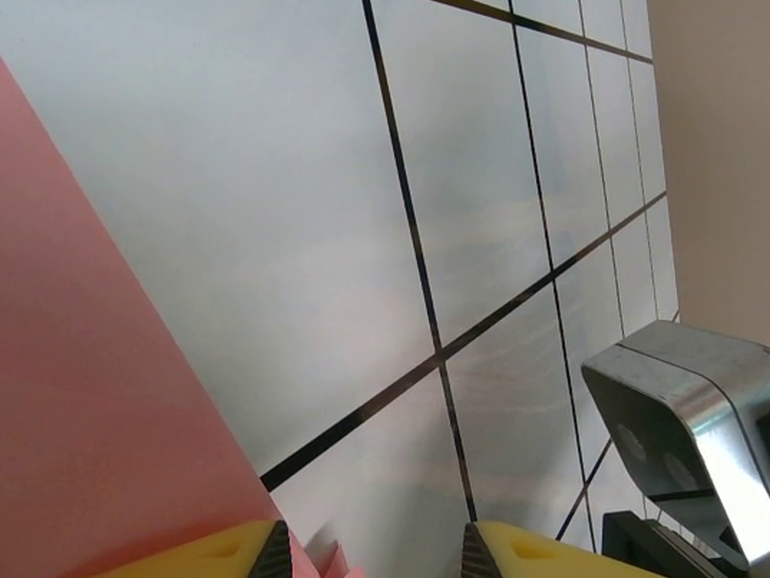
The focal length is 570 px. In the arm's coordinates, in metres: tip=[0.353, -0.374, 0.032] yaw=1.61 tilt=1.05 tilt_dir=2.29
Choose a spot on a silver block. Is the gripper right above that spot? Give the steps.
Silver block: pixel (686, 425)
Where the gripper would land: (273, 528)
Offset right in the image ~ 0.037 m
Offset up in the image ~ 0.020 m
Image right, in the arm's axes = (cos(yaw), sin(yaw)) = (cos(1.61), sin(1.61)) = (-0.039, 0.999)
Image up, in the arm's axes = (-sin(yaw), cos(yaw)) = (-0.999, -0.039)
Move = offset right * image right + offset up * image up = 0.037 * (-0.039, 0.999) + 0.020 * (-0.999, -0.039) = (-0.021, 0.036) m
New position = tip + move = (0.353, -0.374) + (-0.021, 0.036) = (0.332, -0.338) m
Length of the move = sqrt((-0.021)**2 + 0.036**2) = 0.042 m
Lined up (within 0.02 m)? 0.042 >= 0.02, so no
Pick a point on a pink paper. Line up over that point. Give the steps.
Pink paper: pixel (56, 395)
Where the gripper would land: (273, 528)
Offset right in the image ~ -0.042 m
Offset up in the image ~ 0.024 m
Image right, in the arm's axes = (cos(yaw), sin(yaw)) = (cos(1.61), sin(1.61)) = (-0.039, 0.999)
Image up, in the arm's axes = (-sin(yaw), cos(yaw)) = (-0.999, -0.039)
Move = offset right * image right + offset up * image up = -0.042 * (-0.039, 0.999) + 0.024 * (-0.999, -0.039) = (-0.022, -0.043) m
New position = tip + move = (0.353, -0.374) + (-0.022, -0.043) = (0.331, -0.417) m
Length of the move = sqrt((-0.022)**2 + (-0.043)**2) = 0.048 m
Lined up before the move (within 0.02 m)? 0.048 >= 0.02, so no
